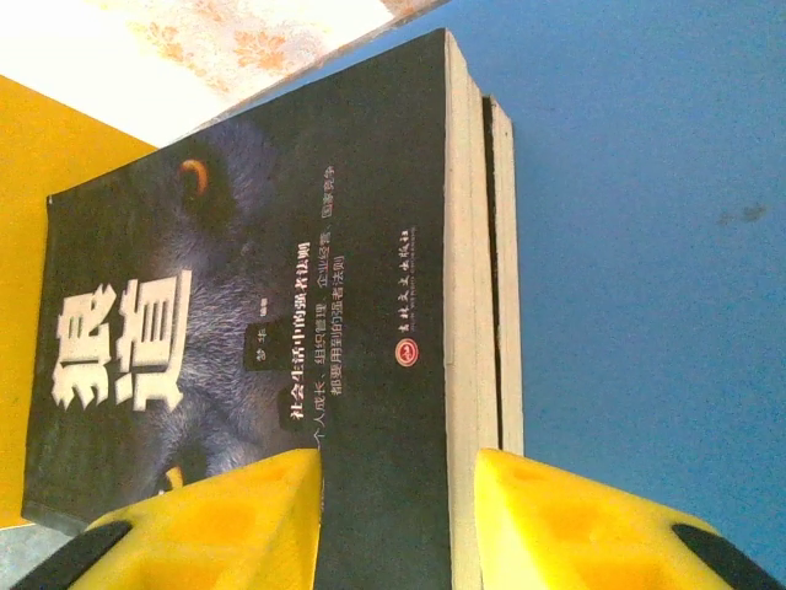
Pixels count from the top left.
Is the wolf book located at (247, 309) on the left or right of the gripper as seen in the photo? Left
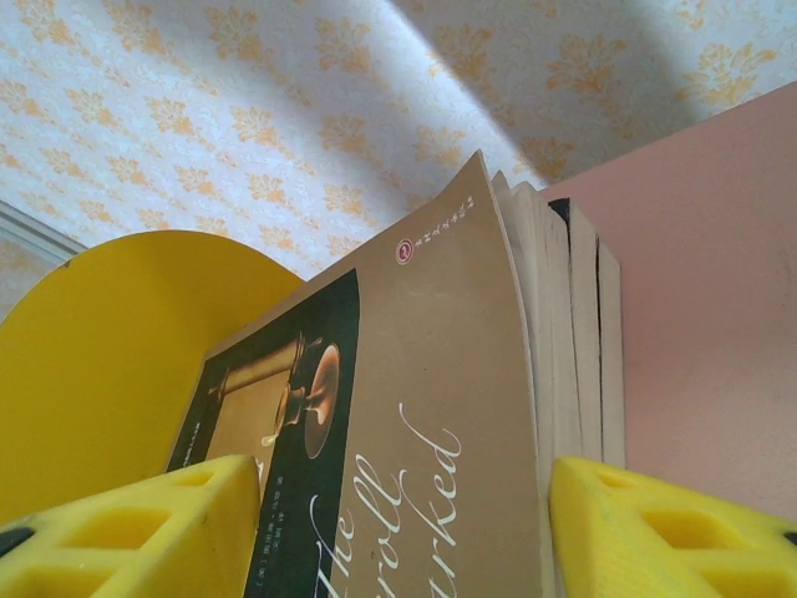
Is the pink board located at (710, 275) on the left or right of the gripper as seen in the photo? Right
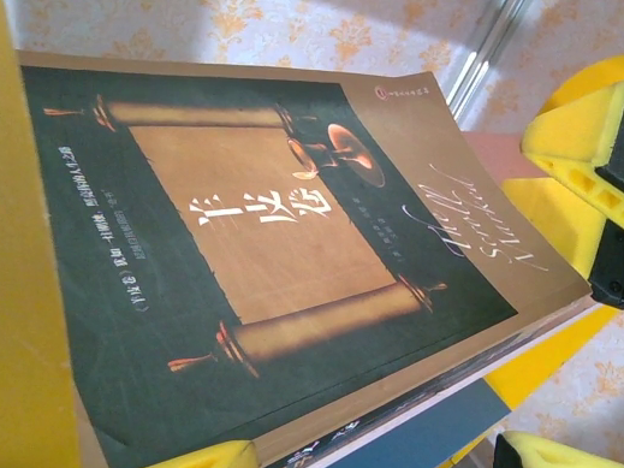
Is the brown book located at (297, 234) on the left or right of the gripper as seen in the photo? Left
